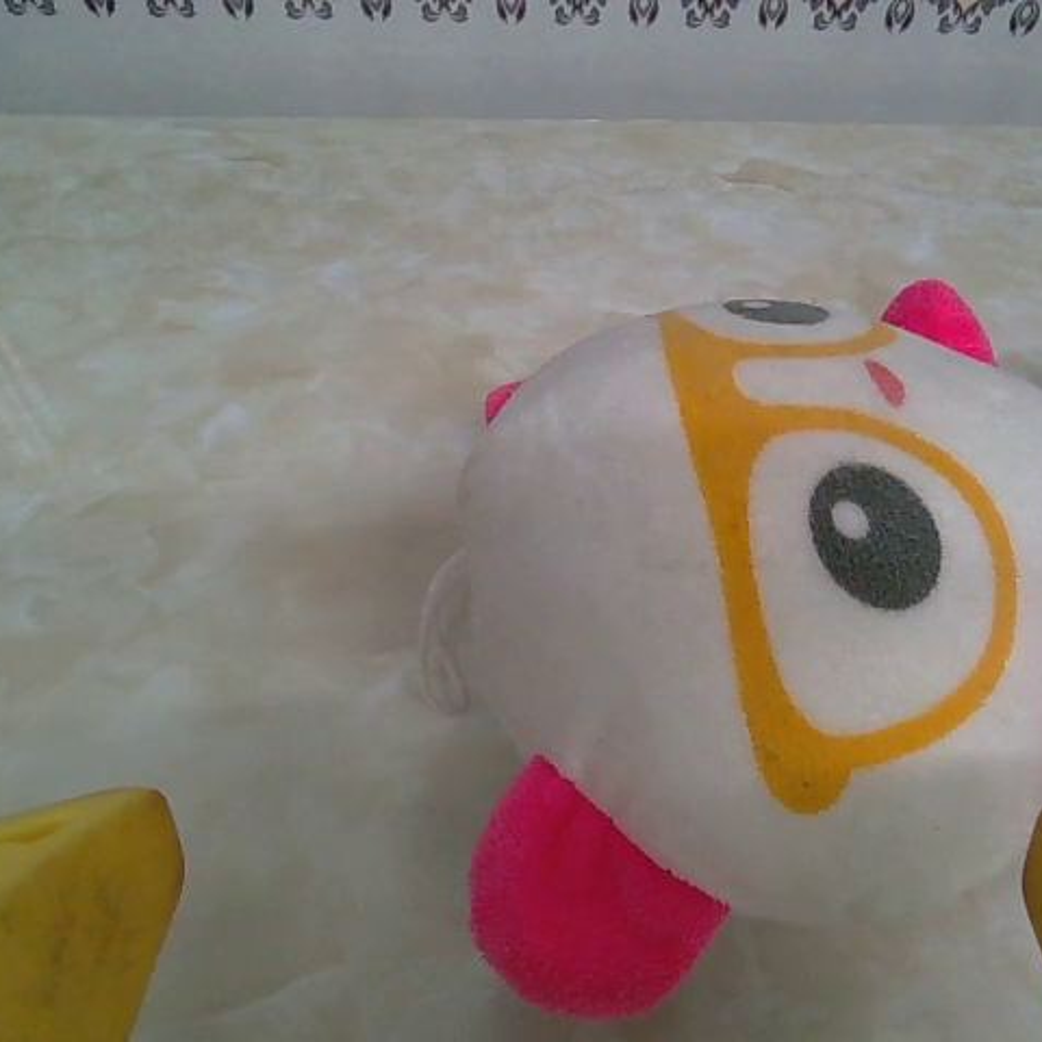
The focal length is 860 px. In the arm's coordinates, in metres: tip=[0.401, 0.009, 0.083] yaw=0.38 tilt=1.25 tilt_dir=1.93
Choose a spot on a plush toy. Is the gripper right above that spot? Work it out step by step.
Plush toy: pixel (784, 630)
Going straight down, the gripper lands at: (588, 938)
Error right in the picture ≈ 0.024 m
Error up in the picture ≈ 0.028 m
Picture right, in the arm's axes = (cos(yaw), sin(yaw)) = (cos(0.38), sin(0.38)) = (0.929, 0.371)
Picture up, in the arm's axes = (-sin(yaw), cos(yaw)) = (-0.371, 0.929)
Move = error right × picture right + error up × picture up = 0.024 × (0.929, 0.371) + 0.028 × (-0.371, 0.929) = (0.012, 0.035) m
Goal = tip + move = (0.401, 0.009) + (0.012, 0.035) = (0.413, 0.044) m
Distance to move = √(0.012² + 0.035²) = 0.037 m
Lined up (within 0.02 m)? 0.037 ≥ 0.02, so no
